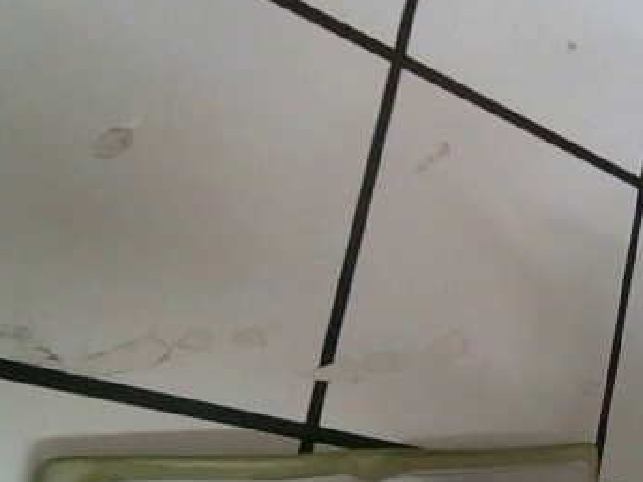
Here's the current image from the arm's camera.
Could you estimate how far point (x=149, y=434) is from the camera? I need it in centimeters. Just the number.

16.1

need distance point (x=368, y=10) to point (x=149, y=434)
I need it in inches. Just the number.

4.7

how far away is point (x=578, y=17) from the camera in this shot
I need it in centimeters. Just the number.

23.2

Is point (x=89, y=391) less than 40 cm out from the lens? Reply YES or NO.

YES

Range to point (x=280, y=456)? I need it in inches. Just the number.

6.9

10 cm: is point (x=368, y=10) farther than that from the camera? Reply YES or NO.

YES

